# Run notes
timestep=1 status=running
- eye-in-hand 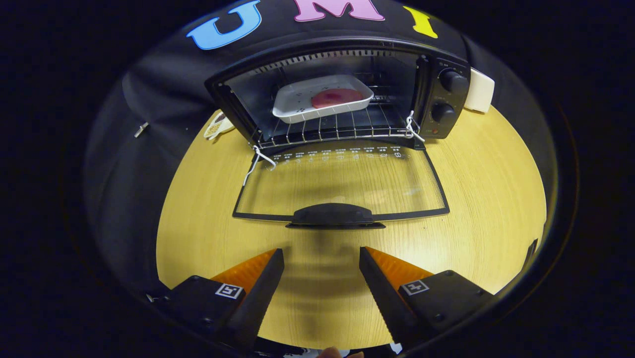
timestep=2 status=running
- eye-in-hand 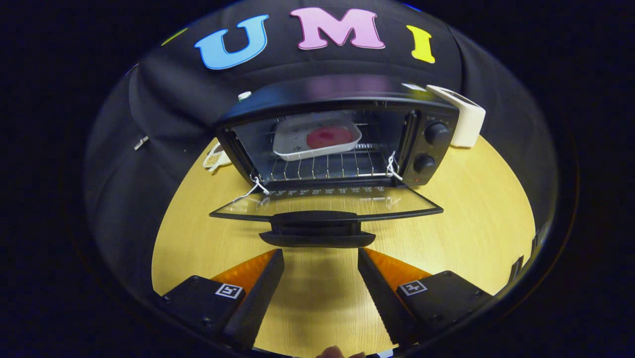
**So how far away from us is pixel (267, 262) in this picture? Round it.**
about 0.12 m

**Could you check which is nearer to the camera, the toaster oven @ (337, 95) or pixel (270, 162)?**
the toaster oven @ (337, 95)

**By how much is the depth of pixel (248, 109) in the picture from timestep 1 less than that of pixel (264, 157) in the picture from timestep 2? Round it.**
0.10 m

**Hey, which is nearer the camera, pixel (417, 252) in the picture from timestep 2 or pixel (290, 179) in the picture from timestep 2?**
pixel (417, 252) in the picture from timestep 2

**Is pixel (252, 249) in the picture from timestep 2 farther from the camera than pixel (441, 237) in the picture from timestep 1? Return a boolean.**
true

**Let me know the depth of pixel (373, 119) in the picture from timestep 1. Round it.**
about 0.24 m

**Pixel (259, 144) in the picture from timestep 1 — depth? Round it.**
about 0.25 m

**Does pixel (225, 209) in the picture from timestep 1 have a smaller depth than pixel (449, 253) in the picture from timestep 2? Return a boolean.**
false

